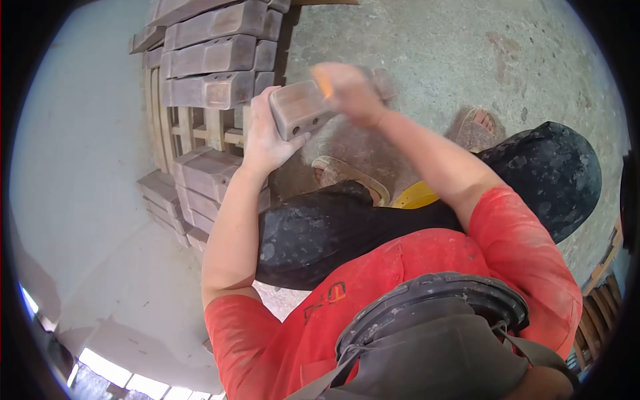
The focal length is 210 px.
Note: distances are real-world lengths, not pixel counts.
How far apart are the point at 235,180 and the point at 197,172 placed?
289 mm

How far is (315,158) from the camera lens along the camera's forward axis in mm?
630

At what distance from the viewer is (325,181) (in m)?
0.592

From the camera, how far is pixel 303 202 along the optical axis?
0.391 meters

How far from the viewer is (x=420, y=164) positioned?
303 mm

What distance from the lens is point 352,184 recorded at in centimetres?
52.9

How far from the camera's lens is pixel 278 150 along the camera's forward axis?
0.287m

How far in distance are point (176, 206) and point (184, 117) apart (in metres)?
0.346

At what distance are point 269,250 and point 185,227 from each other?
0.593m

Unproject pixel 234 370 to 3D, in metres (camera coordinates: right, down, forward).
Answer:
(-0.098, 0.184, 0.151)

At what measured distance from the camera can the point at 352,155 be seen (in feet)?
1.920

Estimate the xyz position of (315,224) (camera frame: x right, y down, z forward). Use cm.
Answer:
(-1.5, 3.8, 34.6)

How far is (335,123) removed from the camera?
1.811 feet

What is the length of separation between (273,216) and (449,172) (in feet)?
0.946

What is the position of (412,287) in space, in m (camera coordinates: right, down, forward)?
(0.045, 0.044, 0.091)

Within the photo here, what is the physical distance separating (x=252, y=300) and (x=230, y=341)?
0.075 meters

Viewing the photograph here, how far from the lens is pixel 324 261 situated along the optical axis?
343 mm
